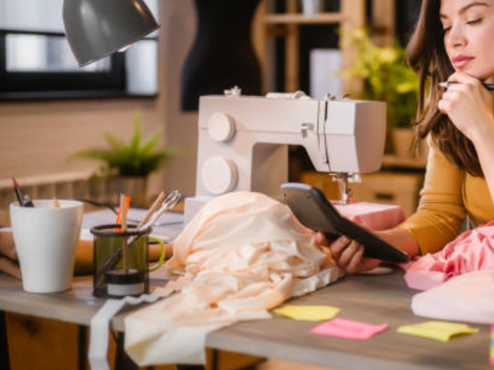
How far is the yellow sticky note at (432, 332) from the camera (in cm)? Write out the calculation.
Opposite edges: (400, 326), (474, 333)
True size ≈ 10.2 cm
Apparent size = √((474 - 400)² + (333 - 326)²) = 74 px
Focal length ≈ 870 px
Distance from the camera = focal length × true size / apparent size = 870 × 10.2 / 74 = 119.9 cm
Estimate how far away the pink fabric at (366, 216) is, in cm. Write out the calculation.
Opposite edges: (335, 208), (405, 215)
True size ≈ 14.7 cm
Apparent size = √((405 - 335)² + (215 - 208)²) = 70 px
Distance from the camera = focal length × true size / apparent size = 870 × 14.7 / 70 = 182.7 cm
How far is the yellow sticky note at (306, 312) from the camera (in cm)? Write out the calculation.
Opposite edges: (273, 311), (338, 313)
True size ≈ 9.7 cm
Apparent size = √((338 - 273)² + (313 - 311)²) = 65 px
Distance from the camera = focal length × true size / apparent size = 870 × 9.7 / 65 = 129.8 cm
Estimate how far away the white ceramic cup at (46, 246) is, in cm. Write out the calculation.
Opposite edges: (46, 199), (46, 293)
True size ≈ 15.0 cm
Apparent size = 293 - 199 = 94 px
Distance from the camera = focal length × true size / apparent size = 870 × 15.0 / 94 = 138.8 cm
